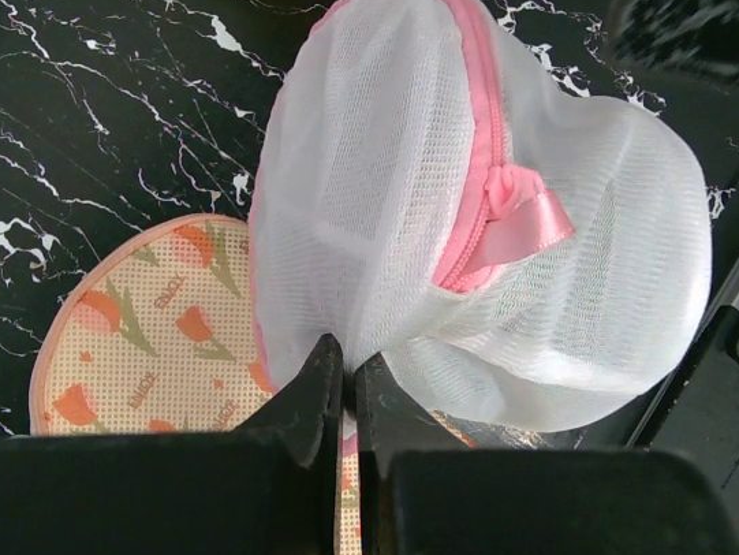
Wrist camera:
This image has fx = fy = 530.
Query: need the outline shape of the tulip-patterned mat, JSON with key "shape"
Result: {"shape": "round"}
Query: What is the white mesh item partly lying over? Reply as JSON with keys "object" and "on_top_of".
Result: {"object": "white mesh item", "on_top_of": "tulip-print mat"}
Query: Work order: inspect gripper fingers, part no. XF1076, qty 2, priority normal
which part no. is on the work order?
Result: XF1076
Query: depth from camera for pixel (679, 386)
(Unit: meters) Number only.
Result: 0.379
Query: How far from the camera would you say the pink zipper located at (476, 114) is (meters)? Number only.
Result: 0.123
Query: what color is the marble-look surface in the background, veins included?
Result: Black with white veins
